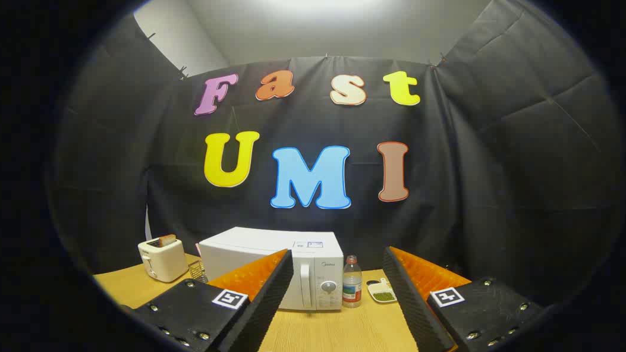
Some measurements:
What is the depth value of the square black-and-white marker tag at pixel (230,298)? No need to be exact.

3 in.

I'm wondering how far the spot at pixel (481,115) is from the square black-and-white marker tag at pixel (230,298). No need to be exact.

36 in.

The spot at pixel (408,93) or the shut microwave at pixel (325,275), farther from camera?

The spot at pixel (408,93).

Can you tell how far the spot at pixel (321,173) is from the camera? No need to be exact.

33 in.

hey which is further back, the spot at pixel (384,302) or the spot at pixel (357,204)

The spot at pixel (357,204).

Which lies at a shorter distance from the camera: the spot at pixel (283,34) or the spot at pixel (352,257)?

The spot at pixel (352,257).

depth of the spot at pixel (481,115)
No need to be exact.

21 in.

